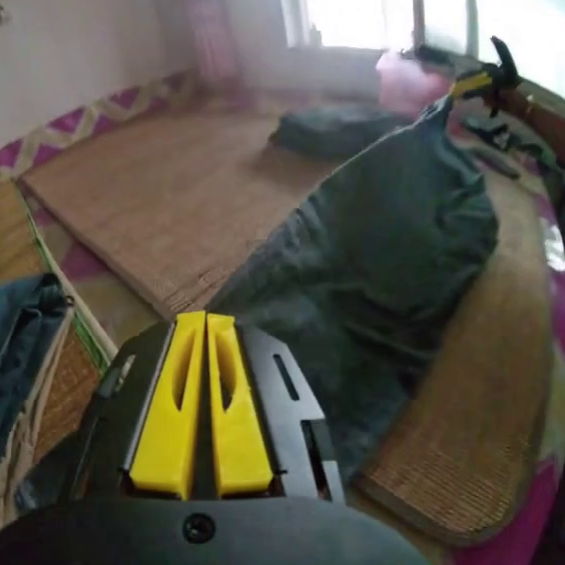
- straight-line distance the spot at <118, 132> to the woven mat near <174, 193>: 116.5 cm
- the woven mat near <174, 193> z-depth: 71.9 cm
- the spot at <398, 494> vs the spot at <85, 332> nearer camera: the spot at <398, 494>
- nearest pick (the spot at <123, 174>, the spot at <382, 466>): the spot at <382, 466>
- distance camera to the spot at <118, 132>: 139.7 cm
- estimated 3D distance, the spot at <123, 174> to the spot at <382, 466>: 107.8 cm
